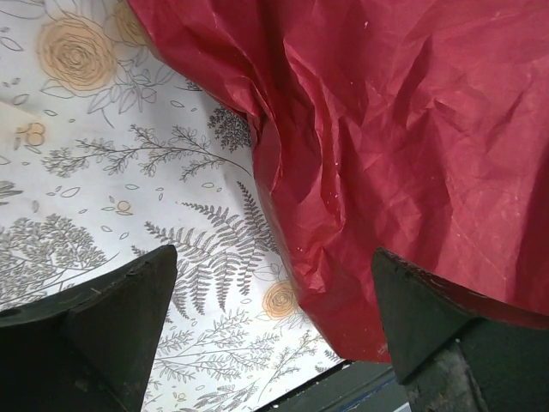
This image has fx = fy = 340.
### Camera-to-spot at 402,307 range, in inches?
4.3 in

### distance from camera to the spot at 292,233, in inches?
7.9 in

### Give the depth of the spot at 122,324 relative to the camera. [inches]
3.8 in

